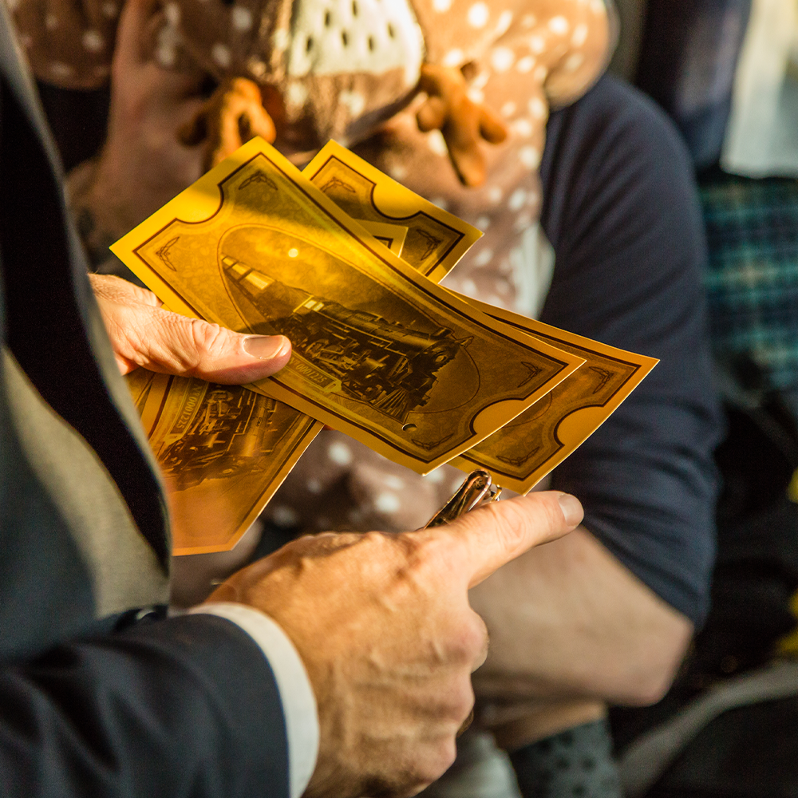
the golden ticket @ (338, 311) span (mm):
184
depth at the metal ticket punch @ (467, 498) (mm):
399
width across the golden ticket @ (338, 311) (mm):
94
